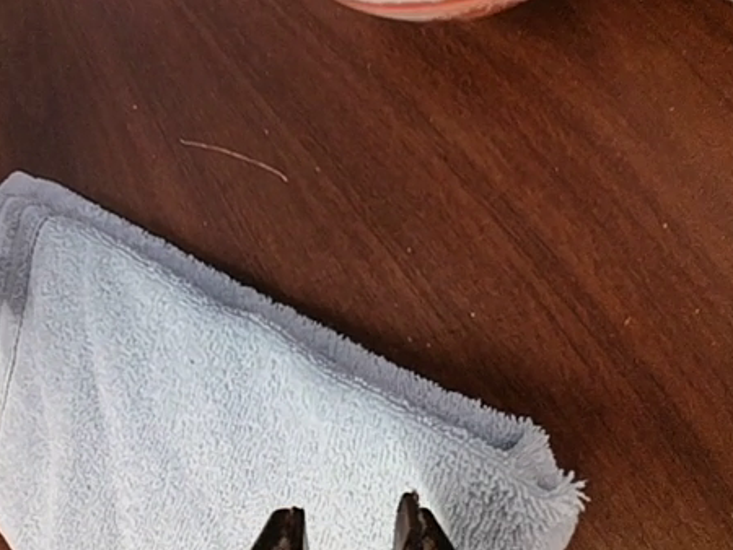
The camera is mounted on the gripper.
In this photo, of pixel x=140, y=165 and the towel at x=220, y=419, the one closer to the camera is the towel at x=220, y=419.
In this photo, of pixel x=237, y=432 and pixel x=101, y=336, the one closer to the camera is pixel x=237, y=432.
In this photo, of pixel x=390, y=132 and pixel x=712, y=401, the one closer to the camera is pixel x=712, y=401.
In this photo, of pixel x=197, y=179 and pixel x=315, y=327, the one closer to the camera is pixel x=315, y=327.
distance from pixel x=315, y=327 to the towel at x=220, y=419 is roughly 4.2 centimeters
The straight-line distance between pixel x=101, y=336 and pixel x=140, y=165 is 7.3 centimeters.
